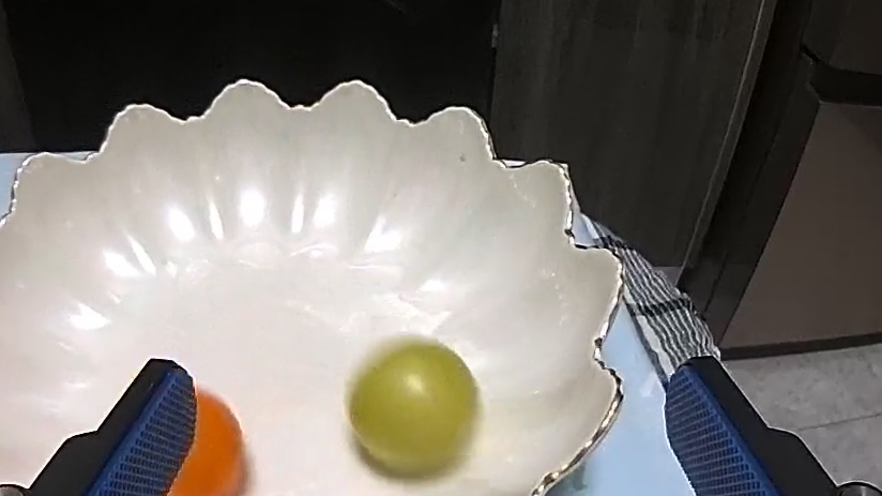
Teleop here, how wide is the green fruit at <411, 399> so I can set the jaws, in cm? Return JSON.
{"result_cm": 4.5}
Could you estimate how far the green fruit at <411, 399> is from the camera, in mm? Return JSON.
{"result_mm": 212}
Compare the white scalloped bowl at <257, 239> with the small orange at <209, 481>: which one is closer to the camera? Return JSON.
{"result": "small orange"}
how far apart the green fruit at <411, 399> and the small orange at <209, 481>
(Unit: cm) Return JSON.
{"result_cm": 7.6}
